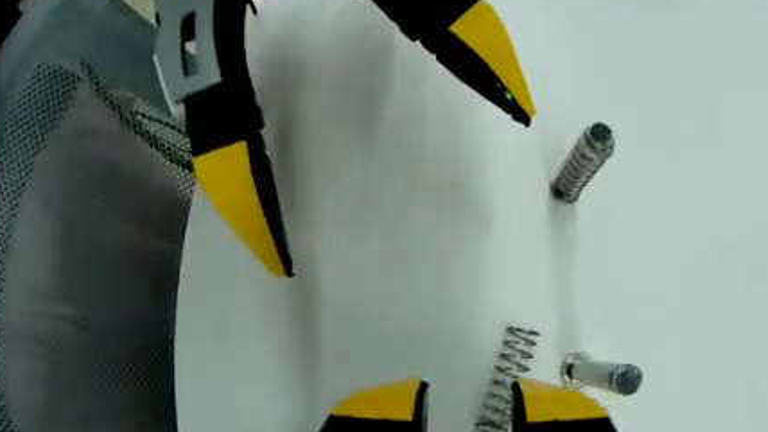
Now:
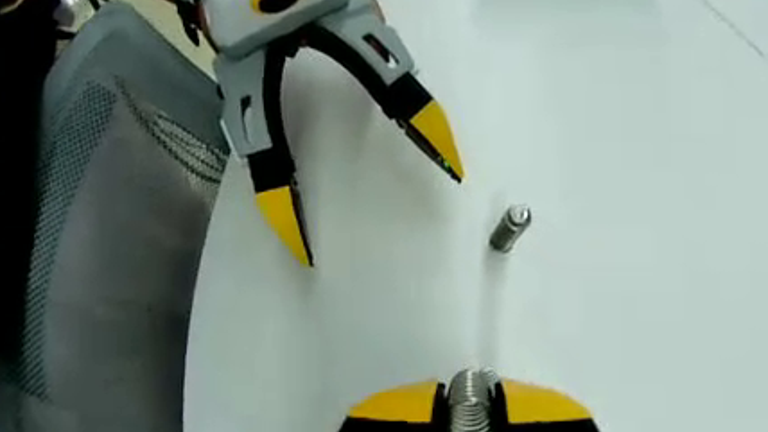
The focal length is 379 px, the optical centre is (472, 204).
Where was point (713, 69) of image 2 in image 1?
[736, 1]
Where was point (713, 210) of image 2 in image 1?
out of view
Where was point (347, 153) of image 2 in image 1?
[353, 107]
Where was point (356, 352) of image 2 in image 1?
[392, 357]
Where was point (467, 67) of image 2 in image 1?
hidden
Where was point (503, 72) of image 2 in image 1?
[525, 6]
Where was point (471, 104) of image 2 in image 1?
hidden
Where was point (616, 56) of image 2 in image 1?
out of view
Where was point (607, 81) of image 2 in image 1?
[639, 11]
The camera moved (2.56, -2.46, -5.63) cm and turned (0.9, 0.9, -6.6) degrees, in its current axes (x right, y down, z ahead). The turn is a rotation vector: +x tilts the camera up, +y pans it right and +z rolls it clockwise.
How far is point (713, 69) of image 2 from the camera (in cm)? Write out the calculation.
Same point in image 1: (736, 1)
Lens distortion: too large to triangulate
Depth ≈ 35.6 cm
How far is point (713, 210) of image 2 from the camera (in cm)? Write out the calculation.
Same point in image 1: out of view, so can't triangulate
Depth ≈ 28.5 cm
